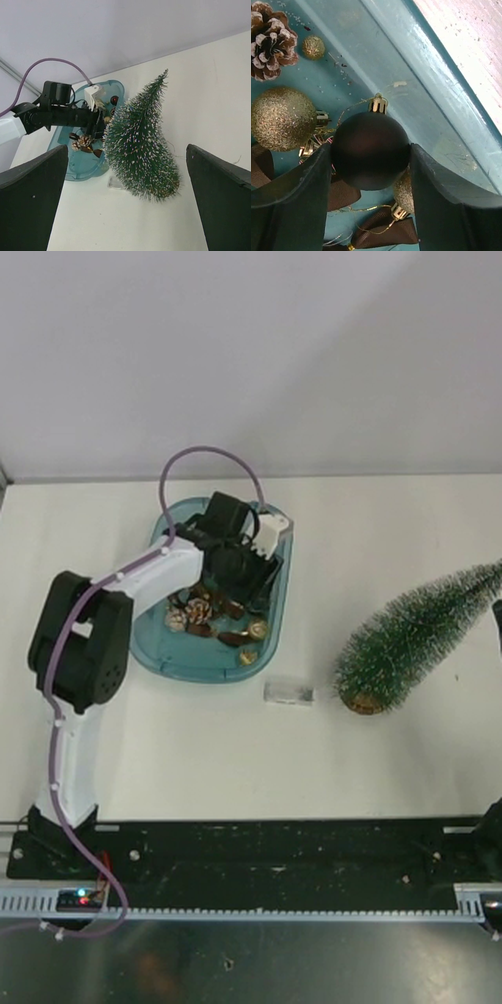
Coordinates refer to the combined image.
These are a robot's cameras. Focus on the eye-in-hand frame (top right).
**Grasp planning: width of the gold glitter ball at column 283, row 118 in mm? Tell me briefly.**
Maybe 37 mm.

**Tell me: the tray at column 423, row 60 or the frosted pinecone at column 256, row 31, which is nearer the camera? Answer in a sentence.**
The frosted pinecone is closer to the camera.

